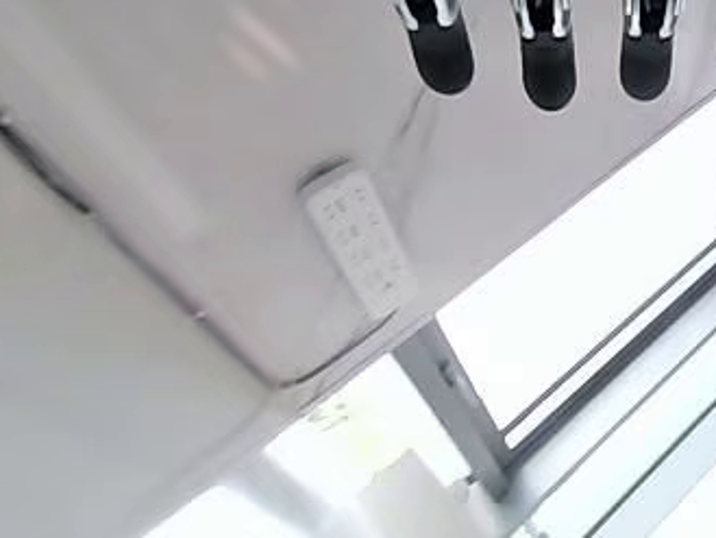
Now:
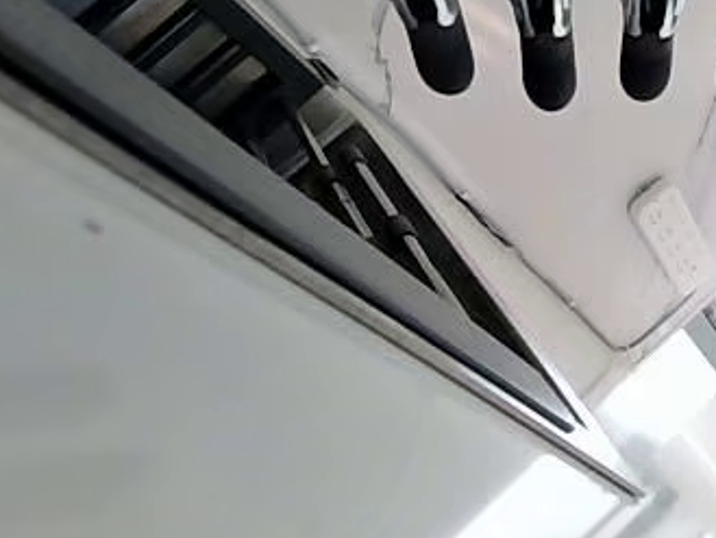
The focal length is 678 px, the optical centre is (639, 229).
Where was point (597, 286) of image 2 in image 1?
[243, 291]
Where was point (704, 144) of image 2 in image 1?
[410, 132]
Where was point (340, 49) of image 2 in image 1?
out of view
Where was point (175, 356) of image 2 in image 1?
out of view
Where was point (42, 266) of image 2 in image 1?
out of view
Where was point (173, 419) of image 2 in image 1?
out of view
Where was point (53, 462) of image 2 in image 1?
out of view
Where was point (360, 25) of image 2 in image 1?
out of view
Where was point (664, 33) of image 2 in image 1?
on the gripper
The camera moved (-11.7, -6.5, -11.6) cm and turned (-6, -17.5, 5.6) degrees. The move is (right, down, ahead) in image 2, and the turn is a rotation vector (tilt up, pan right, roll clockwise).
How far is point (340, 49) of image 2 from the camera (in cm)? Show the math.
In image 1: out of view, so can't triangulate
Depth by eye ≈ 59.5 cm
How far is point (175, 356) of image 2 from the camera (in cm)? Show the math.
In image 1: out of view, so can't triangulate
Depth by eye ≈ 8.6 cm
